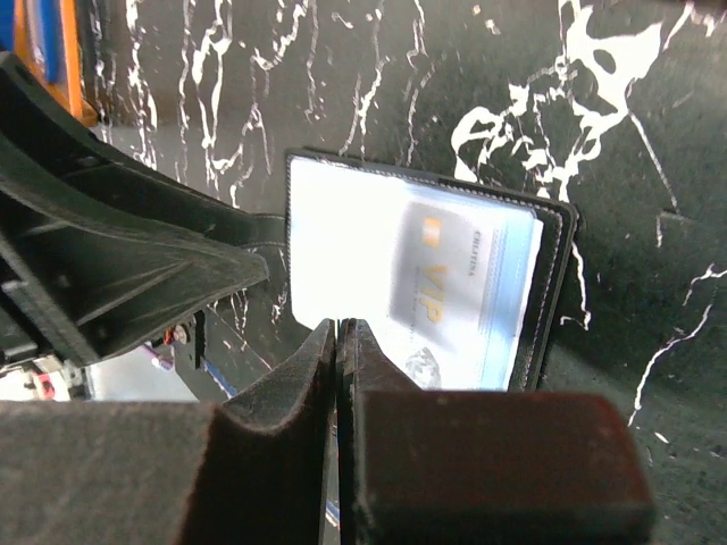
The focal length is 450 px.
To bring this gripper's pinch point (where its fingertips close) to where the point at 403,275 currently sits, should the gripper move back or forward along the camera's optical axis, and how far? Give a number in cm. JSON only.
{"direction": "forward", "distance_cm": 5.0}

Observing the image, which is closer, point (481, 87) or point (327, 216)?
point (481, 87)

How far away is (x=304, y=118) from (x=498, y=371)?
15.9 centimetres

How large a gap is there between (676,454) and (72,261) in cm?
22.4

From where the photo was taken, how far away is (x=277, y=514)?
61 mm

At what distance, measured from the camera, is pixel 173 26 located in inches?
12.03

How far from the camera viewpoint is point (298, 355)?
110 millimetres

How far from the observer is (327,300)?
0.803 feet

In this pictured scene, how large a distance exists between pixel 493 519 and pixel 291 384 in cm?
6.6

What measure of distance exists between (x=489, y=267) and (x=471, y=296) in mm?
15

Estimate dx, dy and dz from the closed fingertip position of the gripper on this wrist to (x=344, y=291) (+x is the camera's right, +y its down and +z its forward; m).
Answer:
(-0.002, -0.009, 0.083)

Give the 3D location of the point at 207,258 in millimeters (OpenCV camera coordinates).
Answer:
(-66, -8, 187)

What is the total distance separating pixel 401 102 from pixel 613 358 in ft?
0.428

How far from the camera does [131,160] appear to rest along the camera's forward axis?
20.0 cm

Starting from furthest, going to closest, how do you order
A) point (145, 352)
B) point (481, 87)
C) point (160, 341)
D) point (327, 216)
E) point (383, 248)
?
point (145, 352)
point (160, 341)
point (327, 216)
point (383, 248)
point (481, 87)

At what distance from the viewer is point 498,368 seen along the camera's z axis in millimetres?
178

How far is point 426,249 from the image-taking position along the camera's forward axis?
187 mm

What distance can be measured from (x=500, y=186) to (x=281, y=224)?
0.147m

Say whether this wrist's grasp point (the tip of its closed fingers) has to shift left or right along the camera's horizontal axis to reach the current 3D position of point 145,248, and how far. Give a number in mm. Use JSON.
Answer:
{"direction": "left", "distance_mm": 77}

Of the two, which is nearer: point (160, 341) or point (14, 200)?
point (14, 200)

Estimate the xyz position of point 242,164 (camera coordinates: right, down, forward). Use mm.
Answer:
(-79, -73, 288)

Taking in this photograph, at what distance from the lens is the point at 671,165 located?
13.0cm

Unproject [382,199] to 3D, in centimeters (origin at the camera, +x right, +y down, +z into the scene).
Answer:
(0.8, -3.5, 20.0)

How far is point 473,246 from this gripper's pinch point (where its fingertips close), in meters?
0.061

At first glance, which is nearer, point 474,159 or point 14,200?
point 14,200

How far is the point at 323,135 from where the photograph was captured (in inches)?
9.04

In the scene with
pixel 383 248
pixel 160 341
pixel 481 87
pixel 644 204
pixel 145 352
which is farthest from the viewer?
pixel 145 352
